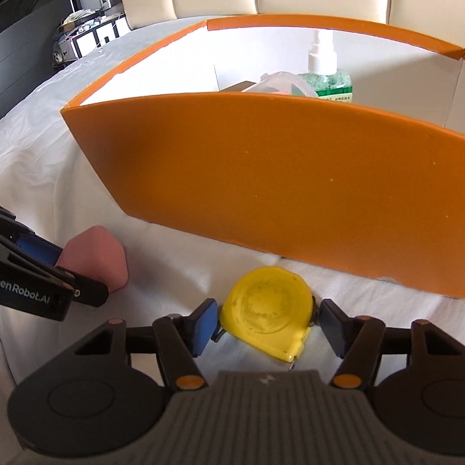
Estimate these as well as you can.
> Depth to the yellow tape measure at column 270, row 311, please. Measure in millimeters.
126 millimeters.
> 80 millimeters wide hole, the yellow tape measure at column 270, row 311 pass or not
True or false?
True.
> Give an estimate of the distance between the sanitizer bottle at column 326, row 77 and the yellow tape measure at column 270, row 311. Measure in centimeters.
17.0 centimeters.
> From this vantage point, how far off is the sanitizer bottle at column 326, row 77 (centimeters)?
17.3 centimeters.
